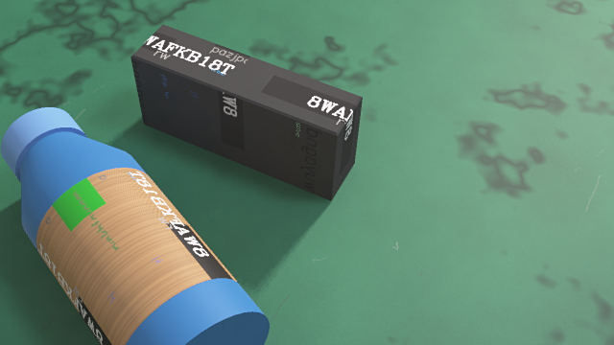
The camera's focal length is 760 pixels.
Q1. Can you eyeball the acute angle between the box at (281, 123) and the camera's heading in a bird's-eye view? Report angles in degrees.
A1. ~66°

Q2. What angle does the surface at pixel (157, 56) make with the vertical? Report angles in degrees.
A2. ~90°

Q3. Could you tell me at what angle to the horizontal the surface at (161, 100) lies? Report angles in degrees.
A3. ~90°

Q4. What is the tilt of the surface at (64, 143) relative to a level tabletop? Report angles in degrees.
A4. ~25°

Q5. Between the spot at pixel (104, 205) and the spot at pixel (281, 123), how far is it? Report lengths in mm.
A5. ~76 mm

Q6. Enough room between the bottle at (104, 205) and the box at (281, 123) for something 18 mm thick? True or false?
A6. True

